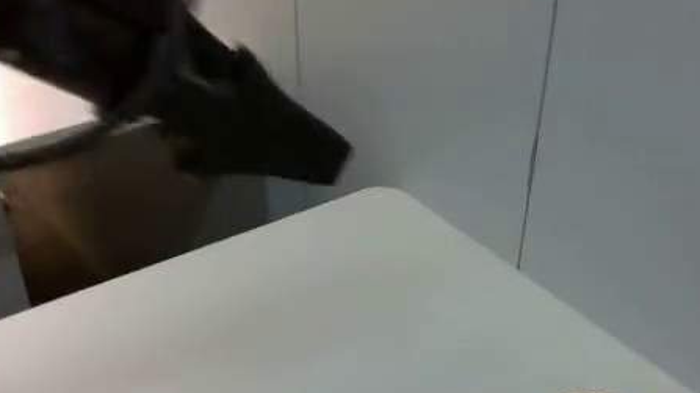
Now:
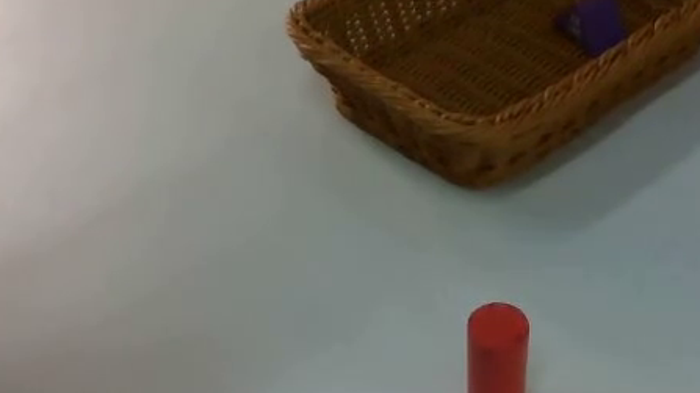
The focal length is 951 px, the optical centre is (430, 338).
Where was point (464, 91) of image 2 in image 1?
out of view
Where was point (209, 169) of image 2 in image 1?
out of view
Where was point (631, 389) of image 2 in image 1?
out of view
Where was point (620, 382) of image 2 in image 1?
out of view
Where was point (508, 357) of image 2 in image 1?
out of view
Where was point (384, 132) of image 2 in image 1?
out of view
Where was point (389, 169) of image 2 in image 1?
out of view
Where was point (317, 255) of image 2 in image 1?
out of view
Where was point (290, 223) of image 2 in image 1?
out of view
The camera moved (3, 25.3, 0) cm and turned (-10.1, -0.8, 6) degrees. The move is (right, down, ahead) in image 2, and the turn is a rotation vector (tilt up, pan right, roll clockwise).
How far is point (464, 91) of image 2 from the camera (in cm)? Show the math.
Same point in image 1: out of view, so can't triangulate
Depth by eye ≈ 65.6 cm
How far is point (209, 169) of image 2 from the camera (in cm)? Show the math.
Same point in image 1: out of view, so can't triangulate
Depth by eye ≈ 61.9 cm
